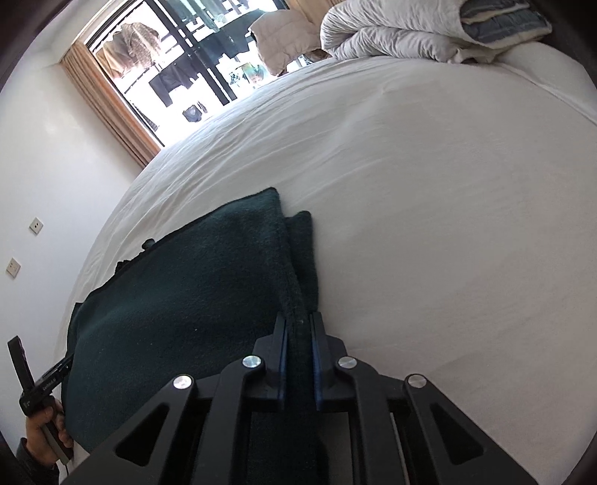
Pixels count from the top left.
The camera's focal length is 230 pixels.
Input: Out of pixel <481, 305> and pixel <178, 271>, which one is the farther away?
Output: Pixel <178, 271>
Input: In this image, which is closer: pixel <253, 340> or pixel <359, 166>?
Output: Pixel <253, 340>
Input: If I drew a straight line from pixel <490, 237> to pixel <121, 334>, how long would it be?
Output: Around 317 mm
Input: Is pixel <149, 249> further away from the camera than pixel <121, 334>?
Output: Yep
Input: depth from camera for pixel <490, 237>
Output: Around 102 mm
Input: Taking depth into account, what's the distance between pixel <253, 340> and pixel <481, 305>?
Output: Around 127 mm
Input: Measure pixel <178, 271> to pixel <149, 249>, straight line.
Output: Around 101 mm
